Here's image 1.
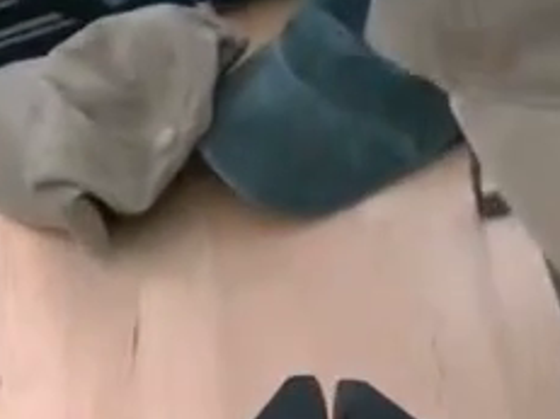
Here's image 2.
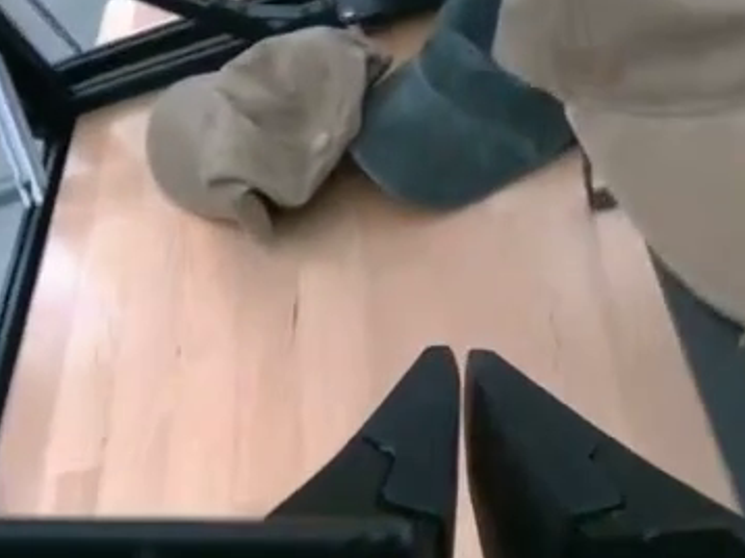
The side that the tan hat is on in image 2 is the left.
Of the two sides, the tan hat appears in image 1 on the left.
